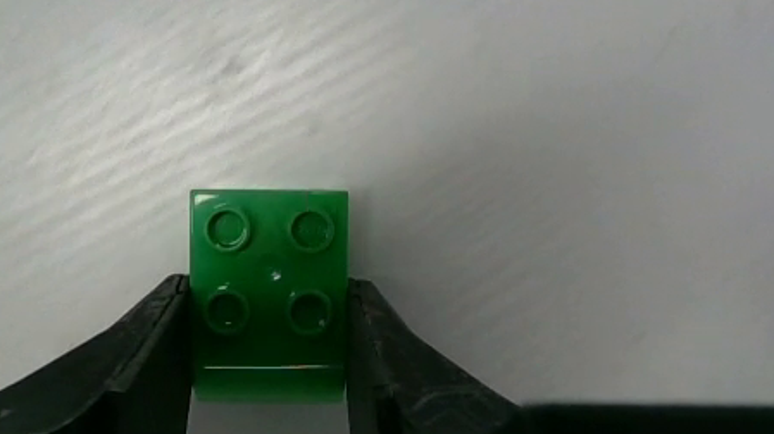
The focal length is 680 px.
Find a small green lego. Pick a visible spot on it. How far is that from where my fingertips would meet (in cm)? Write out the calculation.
Where the fingertips would meet: at (271, 294), depth ≈ 14.9 cm
Small green lego: at (269, 250), depth ≈ 13.8 cm
Forward = object depth - fingertip depth = 13.8 - 14.9 = -1.1 cm
Right of the fingertips ≈ 0.0 cm
Down from the fingertips ≈ -1.0 cm
Straight-line distance = √(forward² + right² + down²) = √((-1.1)² + 0.0² + (-1.0)²) = 1.5 cm
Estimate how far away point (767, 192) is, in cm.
15.5
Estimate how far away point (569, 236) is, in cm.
15.5
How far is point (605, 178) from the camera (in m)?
0.154
